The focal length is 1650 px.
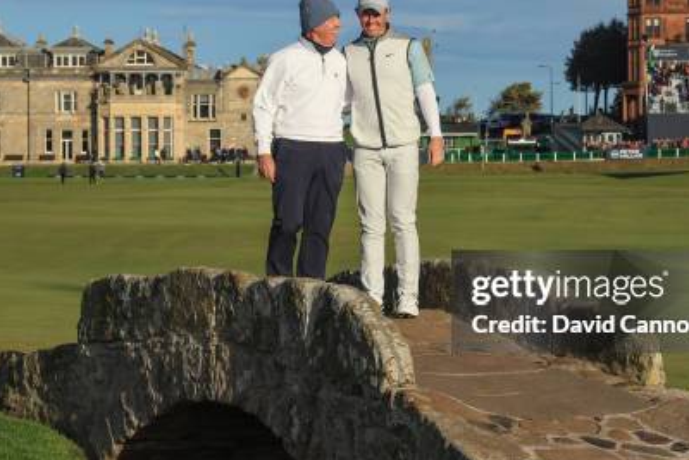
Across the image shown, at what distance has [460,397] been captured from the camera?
11.2 m

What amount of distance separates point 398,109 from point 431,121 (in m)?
0.34

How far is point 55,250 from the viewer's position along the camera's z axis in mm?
38923

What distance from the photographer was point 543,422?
11.0 meters

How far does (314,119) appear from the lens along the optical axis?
1318 cm

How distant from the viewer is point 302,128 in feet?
43.3

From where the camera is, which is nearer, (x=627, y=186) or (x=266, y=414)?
(x=266, y=414)

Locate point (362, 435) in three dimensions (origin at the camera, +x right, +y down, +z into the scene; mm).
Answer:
(121, 1374, 11112)

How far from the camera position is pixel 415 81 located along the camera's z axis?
42.7 ft

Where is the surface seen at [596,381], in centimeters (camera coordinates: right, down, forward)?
(186, 112, 1220)

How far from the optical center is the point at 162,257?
36655 mm

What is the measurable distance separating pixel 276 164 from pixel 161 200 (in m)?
50.6

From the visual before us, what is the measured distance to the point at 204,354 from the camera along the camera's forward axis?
13205mm

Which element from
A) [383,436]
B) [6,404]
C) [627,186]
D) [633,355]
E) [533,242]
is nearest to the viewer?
[383,436]

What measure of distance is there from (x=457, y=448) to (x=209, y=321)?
12.1ft

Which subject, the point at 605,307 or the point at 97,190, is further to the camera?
the point at 97,190

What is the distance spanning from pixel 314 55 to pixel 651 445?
14.0 ft

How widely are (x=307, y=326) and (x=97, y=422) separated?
4163 mm

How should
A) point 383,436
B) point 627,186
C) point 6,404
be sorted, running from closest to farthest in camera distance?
point 383,436 < point 6,404 < point 627,186

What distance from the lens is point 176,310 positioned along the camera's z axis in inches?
538

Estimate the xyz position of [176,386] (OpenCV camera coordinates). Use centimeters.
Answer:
(-139, 130, 1375)

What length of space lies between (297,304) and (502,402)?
5.38ft

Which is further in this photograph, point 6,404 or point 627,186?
point 627,186
